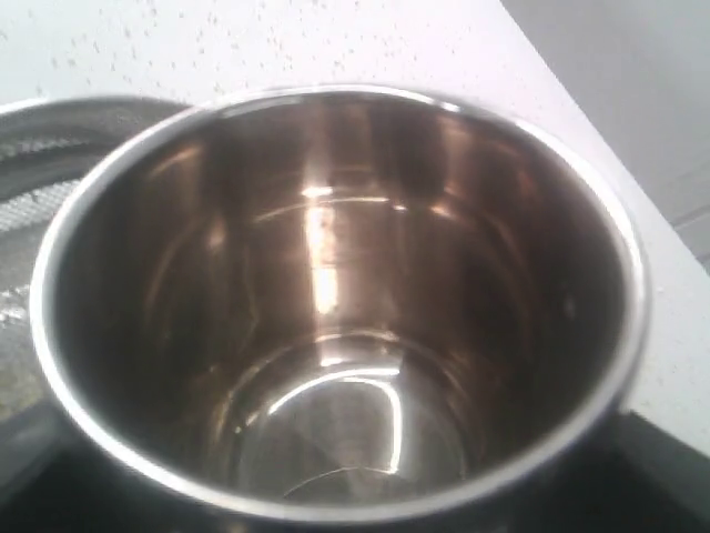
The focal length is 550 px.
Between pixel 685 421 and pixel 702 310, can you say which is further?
pixel 702 310

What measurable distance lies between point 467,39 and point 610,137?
0.147 m

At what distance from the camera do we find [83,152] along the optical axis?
23.6 cm

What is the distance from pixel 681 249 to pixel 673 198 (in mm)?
55

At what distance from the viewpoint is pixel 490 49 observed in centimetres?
46.0

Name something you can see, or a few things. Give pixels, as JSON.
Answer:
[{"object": "steel cup", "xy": [334, 312]}]

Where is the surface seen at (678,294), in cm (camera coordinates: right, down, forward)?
(23.4, 3.8, 39.8)

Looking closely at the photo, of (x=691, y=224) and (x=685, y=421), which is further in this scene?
(x=691, y=224)

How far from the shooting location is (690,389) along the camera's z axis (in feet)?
1.168

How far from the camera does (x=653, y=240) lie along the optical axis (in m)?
0.418

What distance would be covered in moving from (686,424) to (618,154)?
8.68 inches

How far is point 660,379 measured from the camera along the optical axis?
350 millimetres

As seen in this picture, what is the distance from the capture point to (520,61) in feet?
1.534

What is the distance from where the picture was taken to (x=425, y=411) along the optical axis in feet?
0.497

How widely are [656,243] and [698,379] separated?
0.104 m

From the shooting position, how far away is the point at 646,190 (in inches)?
17.61

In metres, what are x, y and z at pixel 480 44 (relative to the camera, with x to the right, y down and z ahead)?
(0.106, -0.164, 0.456)
